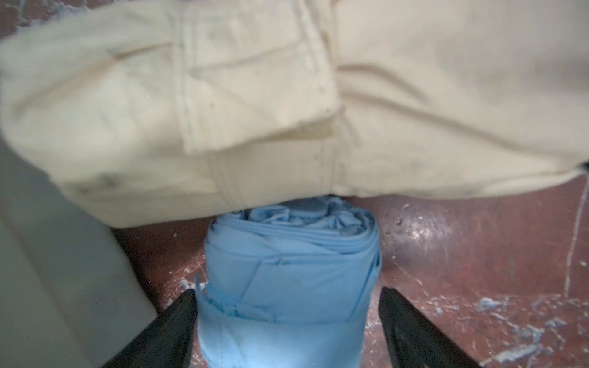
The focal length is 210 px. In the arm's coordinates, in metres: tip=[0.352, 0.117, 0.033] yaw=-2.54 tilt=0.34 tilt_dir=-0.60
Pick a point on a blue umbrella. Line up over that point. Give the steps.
Blue umbrella: at (293, 256)
Going straight down, the gripper lands at: (290, 299)
Error right in the image ≈ 0.003 m
Error up in the image ≈ 0.032 m
Image right, in the arm's axes = (cos(yaw), sin(yaw)) = (cos(-2.54), sin(-2.54)) = (-0.824, -0.566)
Image up, in the arm's axes = (-sin(yaw), cos(yaw)) = (0.566, -0.824)
Move = error right × image right + error up × image up = 0.003 × (-0.824, -0.566) + 0.032 × (0.566, -0.824) = (0.016, -0.028) m
Goal = tip + move = (0.352, 0.117) + (0.016, -0.028) = (0.368, 0.089) m
Distance to move = √(0.016² + (-0.028)²) = 0.032 m
Lined up before moving (within 0.02 m)? 0.032 ≥ 0.02, so no
